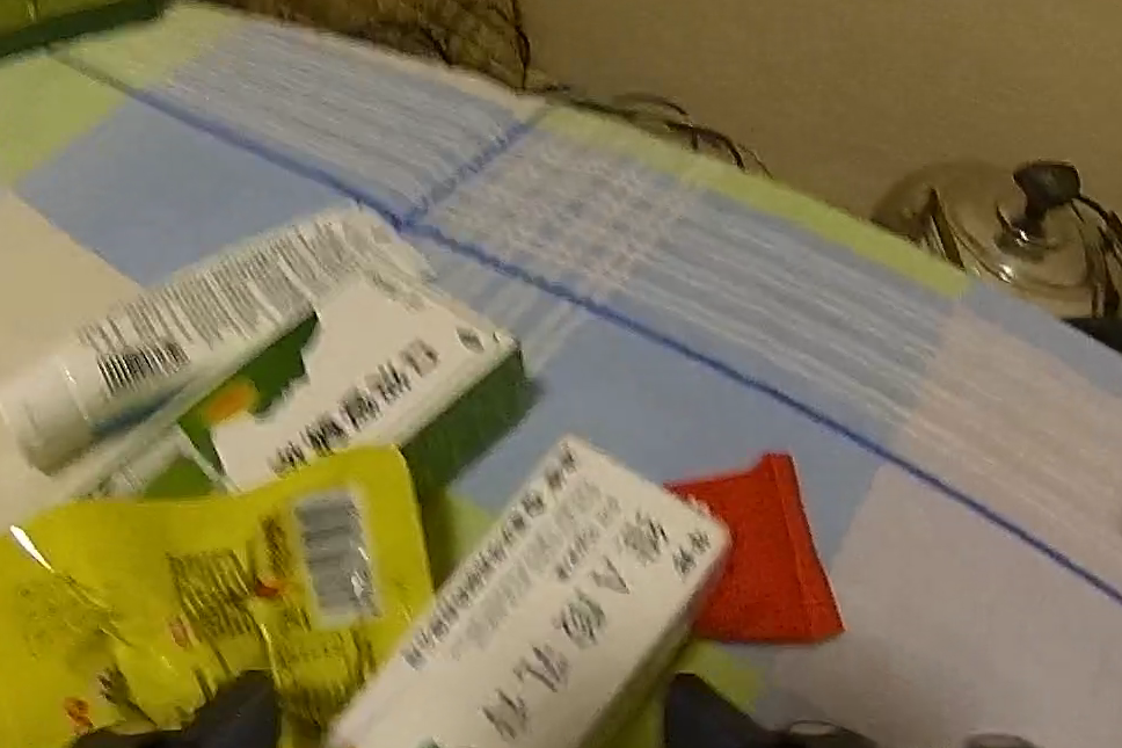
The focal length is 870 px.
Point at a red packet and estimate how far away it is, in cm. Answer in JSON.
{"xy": [764, 556], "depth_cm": 17.7}
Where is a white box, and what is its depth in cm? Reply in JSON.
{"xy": [521, 672], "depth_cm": 14.5}
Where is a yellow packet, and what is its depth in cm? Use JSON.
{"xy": [173, 614], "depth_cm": 15.8}
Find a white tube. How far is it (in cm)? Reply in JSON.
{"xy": [173, 358], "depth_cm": 22.8}
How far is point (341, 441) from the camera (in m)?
0.192
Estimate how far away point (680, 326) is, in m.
0.241
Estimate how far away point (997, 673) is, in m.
0.173
